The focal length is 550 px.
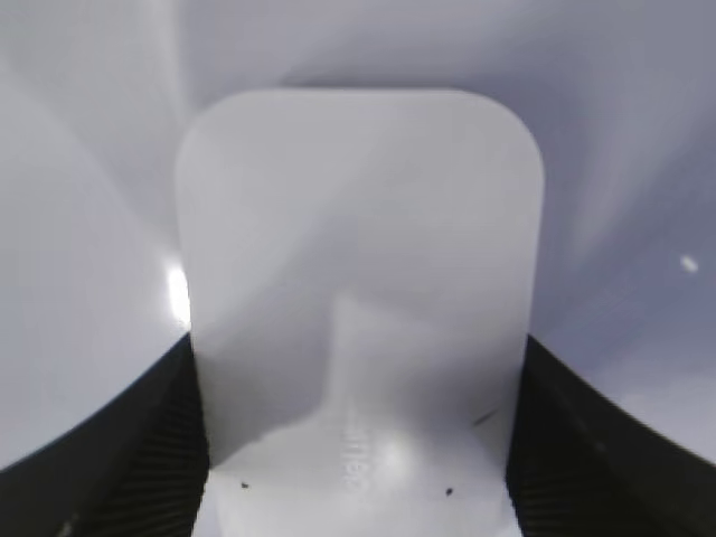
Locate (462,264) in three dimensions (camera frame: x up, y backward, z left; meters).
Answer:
(-0.003, -0.093, -0.017)

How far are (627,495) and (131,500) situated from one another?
0.065 metres

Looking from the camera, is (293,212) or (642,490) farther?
(293,212)

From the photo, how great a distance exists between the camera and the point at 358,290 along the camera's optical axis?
0.095 m

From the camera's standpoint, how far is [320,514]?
117 mm

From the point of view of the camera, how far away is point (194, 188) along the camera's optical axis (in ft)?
0.296

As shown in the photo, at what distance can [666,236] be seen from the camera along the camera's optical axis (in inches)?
4.97

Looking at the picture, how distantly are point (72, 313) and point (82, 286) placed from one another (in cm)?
1.0

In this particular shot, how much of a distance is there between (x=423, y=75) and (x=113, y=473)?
9.0 centimetres

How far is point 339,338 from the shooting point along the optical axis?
0.099 meters

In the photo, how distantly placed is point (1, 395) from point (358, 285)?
0.458ft

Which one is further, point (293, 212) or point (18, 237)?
point (18, 237)

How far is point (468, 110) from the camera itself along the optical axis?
0.085 meters

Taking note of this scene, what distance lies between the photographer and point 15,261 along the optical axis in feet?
0.483

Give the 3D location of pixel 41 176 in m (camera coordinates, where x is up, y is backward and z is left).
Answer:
(0.017, -0.135, 0.077)

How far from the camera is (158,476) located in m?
0.085

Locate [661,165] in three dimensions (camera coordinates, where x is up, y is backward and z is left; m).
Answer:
(0.018, -0.119, -0.065)

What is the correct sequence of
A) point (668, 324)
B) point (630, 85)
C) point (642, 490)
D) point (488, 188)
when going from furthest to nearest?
point (668, 324) > point (630, 85) > point (488, 188) > point (642, 490)

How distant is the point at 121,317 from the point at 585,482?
12.2 centimetres

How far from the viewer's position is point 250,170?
3.50 inches

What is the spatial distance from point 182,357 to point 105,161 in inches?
2.24

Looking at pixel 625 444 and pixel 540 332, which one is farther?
pixel 540 332

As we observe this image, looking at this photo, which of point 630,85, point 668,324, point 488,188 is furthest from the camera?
point 668,324
